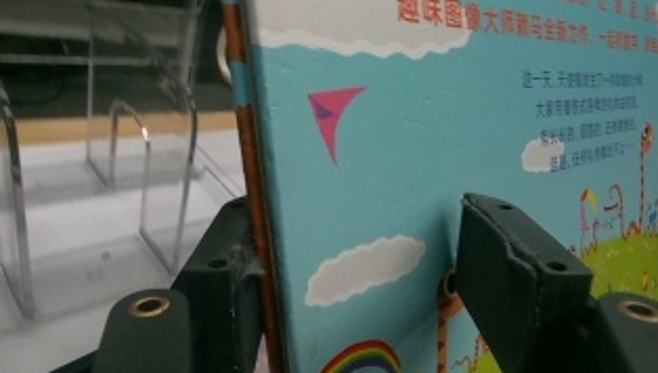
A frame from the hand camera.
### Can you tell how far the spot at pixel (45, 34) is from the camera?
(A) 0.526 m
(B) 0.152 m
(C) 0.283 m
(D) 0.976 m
C

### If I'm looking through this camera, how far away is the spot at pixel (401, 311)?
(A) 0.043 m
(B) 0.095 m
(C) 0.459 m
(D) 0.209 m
B

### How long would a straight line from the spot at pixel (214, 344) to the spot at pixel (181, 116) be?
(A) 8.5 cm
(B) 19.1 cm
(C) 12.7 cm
B

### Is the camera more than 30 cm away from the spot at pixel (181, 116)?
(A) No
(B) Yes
A

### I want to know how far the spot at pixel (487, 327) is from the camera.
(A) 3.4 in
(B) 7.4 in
A

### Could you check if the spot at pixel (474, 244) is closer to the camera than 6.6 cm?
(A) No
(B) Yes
A

